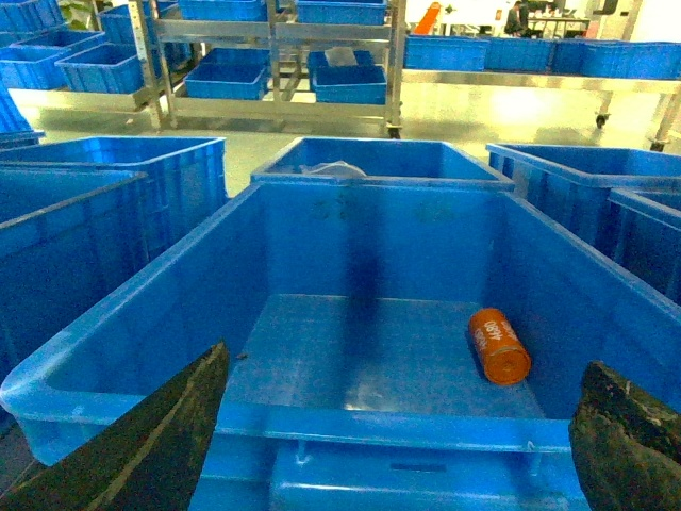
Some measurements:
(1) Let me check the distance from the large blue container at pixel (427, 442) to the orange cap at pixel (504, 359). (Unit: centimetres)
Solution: Looks like 29 cm.
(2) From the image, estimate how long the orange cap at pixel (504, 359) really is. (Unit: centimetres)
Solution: About 8 cm.
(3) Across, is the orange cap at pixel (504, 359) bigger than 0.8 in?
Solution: yes
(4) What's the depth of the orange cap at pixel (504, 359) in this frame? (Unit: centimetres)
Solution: Roughly 41 cm from the viewpoint.
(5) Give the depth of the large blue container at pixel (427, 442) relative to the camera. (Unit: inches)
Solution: The camera is 6 in from the large blue container at pixel (427, 442).
